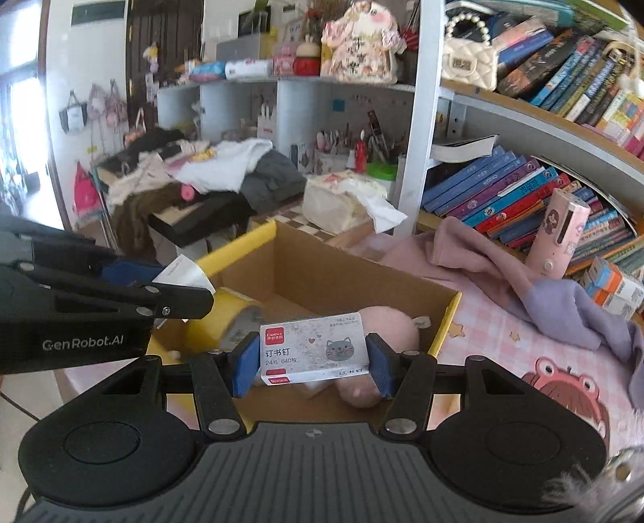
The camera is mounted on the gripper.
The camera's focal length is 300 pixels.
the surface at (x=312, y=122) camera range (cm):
84.5
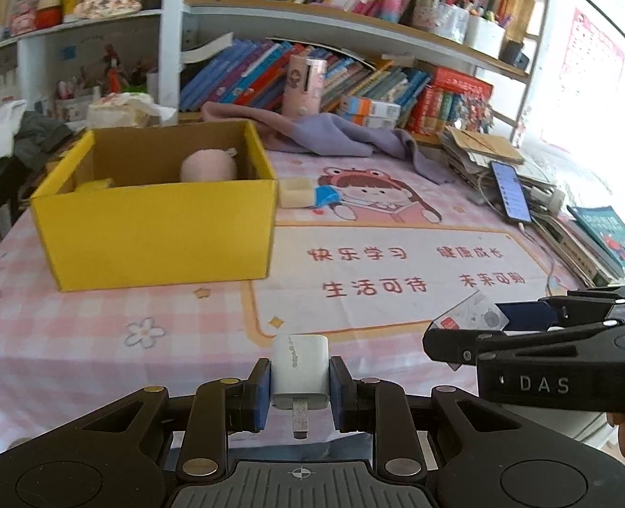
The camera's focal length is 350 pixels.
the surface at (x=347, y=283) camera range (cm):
39.5
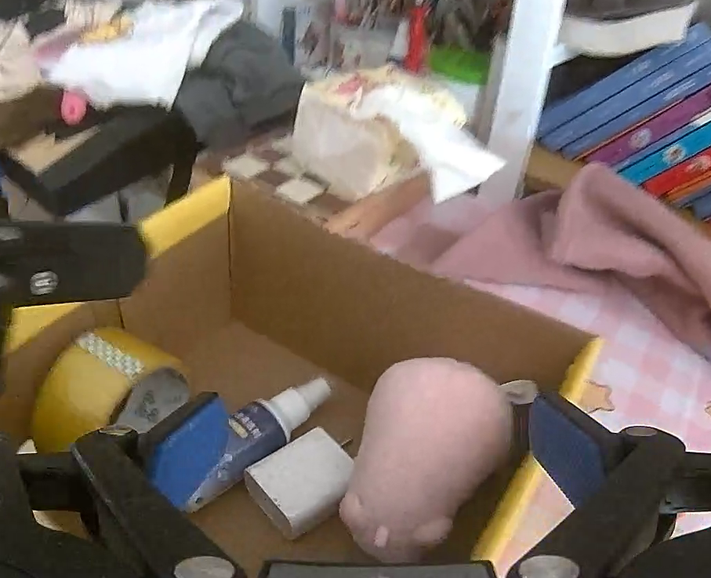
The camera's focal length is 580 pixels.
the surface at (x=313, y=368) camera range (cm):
38.7
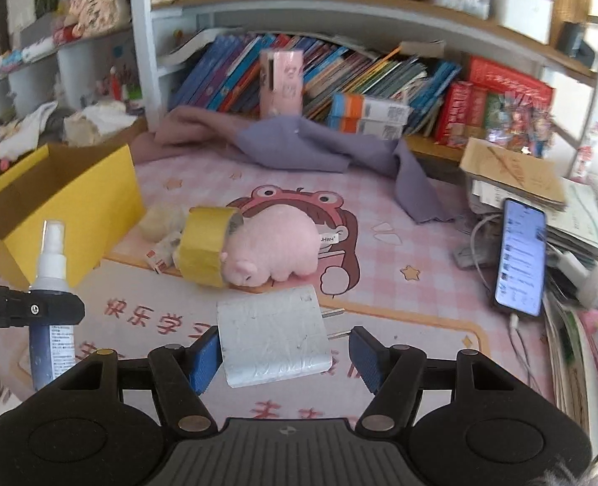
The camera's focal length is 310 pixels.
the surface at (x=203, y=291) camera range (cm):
33.1
